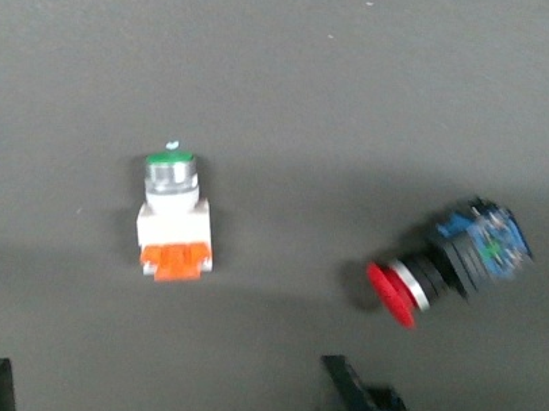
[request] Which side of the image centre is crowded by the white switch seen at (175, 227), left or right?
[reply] left
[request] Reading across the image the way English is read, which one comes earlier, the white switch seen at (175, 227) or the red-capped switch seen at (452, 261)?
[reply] the white switch
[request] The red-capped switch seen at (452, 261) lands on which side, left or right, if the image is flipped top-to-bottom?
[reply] right
